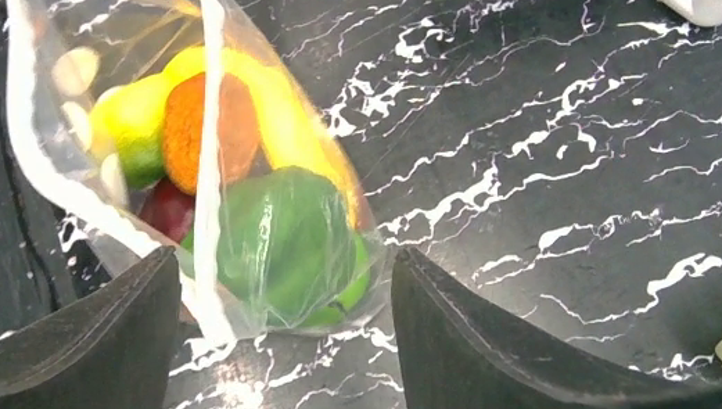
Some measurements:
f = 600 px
Along the viewing direction, how far away is the point at x=692, y=269 (cm)?

42.7 cm.

How far is the point at x=63, y=243 from me, looking through this camera (cm)?

45.8 cm.

Tell me the distance from the viewpoint to the point at x=166, y=190. Measure in cm.

34.1 cm.

am i right that the point at x=555, y=90 is further from camera than the point at x=459, y=402

Yes.

the depth at the point at x=711, y=93 (cm)?

46.0 cm.

Please report the distance between the lens and the point at x=496, y=204. Measure in cm.

44.7 cm.

